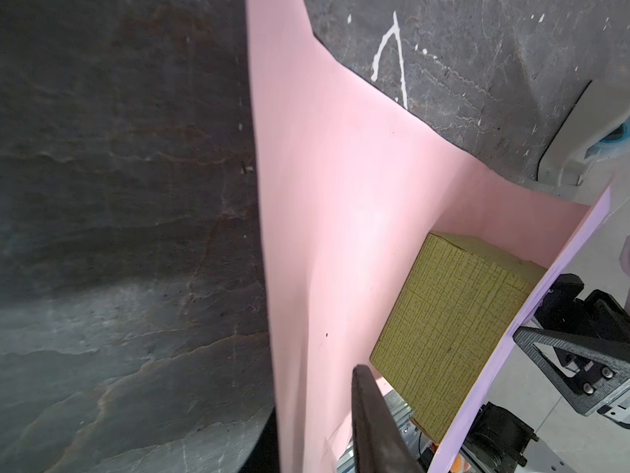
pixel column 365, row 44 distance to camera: 10.8 cm
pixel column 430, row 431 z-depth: 20.4 cm
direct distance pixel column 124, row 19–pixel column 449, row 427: 25.5 cm
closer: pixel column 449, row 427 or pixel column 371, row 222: Pixel column 371, row 222
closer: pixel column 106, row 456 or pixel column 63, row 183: Pixel column 63, row 183
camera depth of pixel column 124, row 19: 6.7 cm
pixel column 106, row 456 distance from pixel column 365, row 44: 19.3 cm
